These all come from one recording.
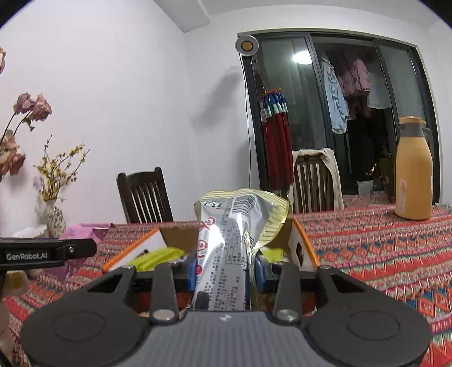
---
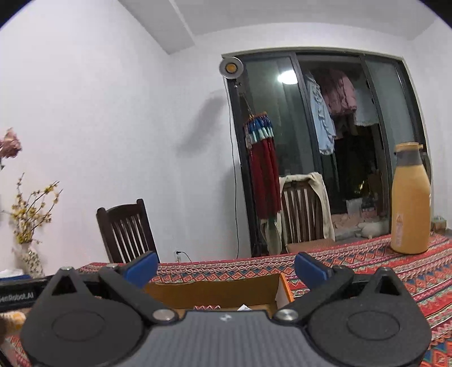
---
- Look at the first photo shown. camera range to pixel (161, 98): 1.39 m
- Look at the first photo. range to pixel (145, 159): 1.20 m
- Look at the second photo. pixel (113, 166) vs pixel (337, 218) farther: Pixel (337, 218)
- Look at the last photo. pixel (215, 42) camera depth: 1.79 m
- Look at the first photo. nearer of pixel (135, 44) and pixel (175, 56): Pixel (135, 44)
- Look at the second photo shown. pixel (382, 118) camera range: 1.67 m
